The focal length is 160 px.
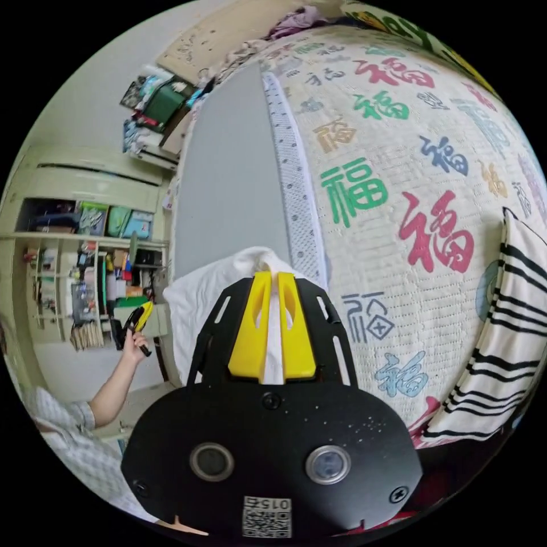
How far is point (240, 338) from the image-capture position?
0.232ft

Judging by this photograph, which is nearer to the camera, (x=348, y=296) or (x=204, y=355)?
(x=204, y=355)

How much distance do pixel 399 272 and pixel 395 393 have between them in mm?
188

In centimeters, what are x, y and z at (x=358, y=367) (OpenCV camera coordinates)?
(12.9, 14.1, 19.7)

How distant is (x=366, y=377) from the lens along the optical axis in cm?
19.1

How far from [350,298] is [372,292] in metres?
0.034

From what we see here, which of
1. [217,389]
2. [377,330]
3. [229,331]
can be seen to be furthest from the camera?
[377,330]

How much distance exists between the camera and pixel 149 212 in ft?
5.170

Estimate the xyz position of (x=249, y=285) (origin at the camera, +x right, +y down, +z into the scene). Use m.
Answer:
(-0.016, 0.008, 0.103)

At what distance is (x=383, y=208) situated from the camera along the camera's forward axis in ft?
0.607

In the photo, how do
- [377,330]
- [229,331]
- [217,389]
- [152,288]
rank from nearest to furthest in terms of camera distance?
[217,389], [229,331], [377,330], [152,288]

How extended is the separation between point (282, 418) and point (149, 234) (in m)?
2.182

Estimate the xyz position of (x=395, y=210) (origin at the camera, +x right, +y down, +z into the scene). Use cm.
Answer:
(16.8, -8.7, 17.5)

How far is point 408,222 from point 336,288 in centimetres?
14.2

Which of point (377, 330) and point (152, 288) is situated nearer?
point (377, 330)

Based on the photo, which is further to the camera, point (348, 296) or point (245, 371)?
point (348, 296)

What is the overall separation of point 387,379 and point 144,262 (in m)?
1.964

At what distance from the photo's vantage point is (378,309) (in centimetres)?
19.3

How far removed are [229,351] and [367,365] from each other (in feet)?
0.749

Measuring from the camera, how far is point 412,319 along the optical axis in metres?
0.166

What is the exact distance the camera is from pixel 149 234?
156.6 centimetres

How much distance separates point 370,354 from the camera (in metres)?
0.192

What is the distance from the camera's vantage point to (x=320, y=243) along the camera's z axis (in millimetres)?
236
